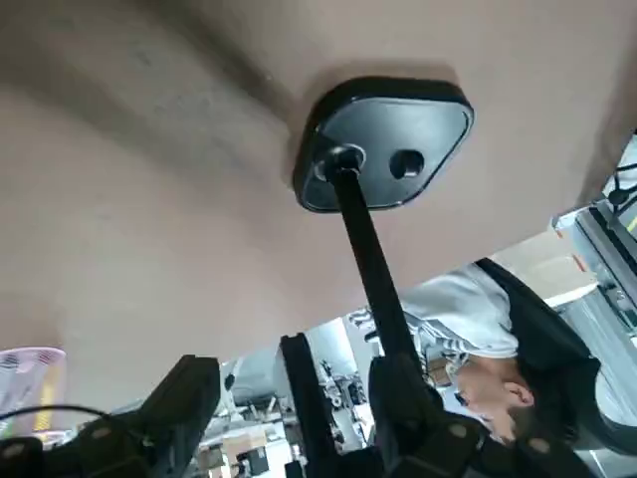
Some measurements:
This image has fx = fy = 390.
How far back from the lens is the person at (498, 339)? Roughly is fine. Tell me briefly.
From the viewpoint of this photo, the person at (498, 339) is 85 centimeters away.
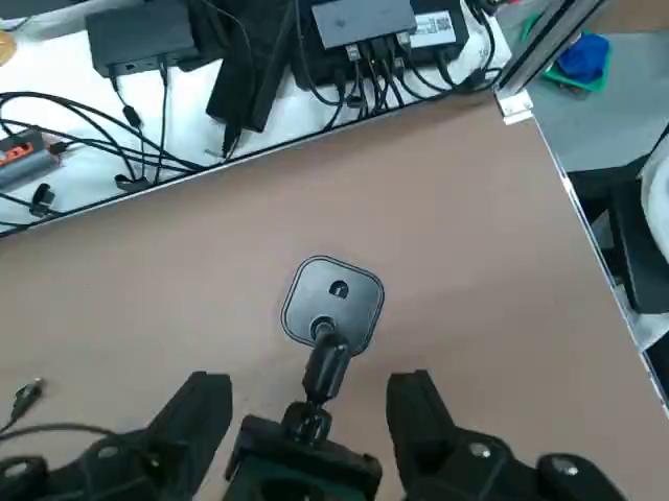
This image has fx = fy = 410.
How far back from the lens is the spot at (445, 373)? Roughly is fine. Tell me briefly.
From the viewpoint of this photo, the spot at (445, 373) is 56 centimeters away.
